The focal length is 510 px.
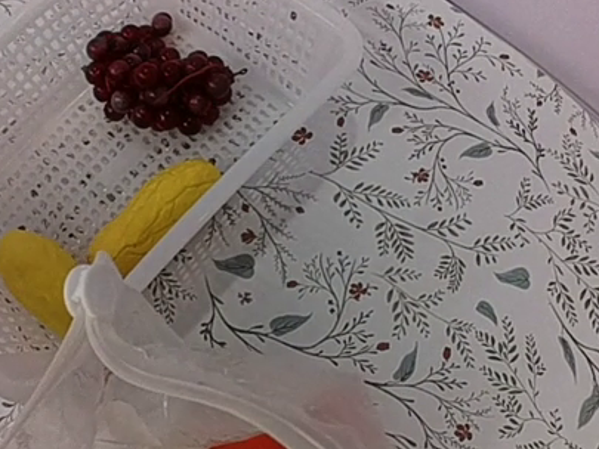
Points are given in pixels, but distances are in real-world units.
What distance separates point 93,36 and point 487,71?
0.38m

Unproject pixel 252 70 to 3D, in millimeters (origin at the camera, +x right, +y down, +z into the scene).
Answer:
(-45, -139, 441)

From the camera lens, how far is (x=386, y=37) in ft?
1.54

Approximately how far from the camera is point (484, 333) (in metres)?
0.37

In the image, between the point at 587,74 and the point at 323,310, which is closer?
the point at 323,310

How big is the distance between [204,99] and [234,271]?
5.45 inches

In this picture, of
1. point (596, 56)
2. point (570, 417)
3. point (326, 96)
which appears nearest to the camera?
point (326, 96)

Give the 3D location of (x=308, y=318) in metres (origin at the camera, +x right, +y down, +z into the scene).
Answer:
(0.006, 0.071, 0.379)

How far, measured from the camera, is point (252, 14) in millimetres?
393

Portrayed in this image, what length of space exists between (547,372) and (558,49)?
319mm

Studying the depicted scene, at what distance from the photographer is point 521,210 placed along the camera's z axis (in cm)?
40.6

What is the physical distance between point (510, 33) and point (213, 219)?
356 millimetres

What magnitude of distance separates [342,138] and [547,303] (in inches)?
8.86

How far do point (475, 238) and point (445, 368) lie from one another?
111 mm

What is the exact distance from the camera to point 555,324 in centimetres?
37.1

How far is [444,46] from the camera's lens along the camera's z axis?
18.36 inches

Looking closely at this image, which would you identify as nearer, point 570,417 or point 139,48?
point 570,417

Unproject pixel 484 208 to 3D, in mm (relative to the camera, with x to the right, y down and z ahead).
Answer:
(156, -14, 406)

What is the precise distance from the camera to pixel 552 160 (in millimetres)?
423

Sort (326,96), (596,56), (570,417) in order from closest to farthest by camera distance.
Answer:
(326,96), (570,417), (596,56)

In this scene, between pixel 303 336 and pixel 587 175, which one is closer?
pixel 303 336

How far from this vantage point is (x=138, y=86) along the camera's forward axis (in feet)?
1.26

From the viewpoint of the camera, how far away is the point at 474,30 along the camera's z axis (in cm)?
47.5
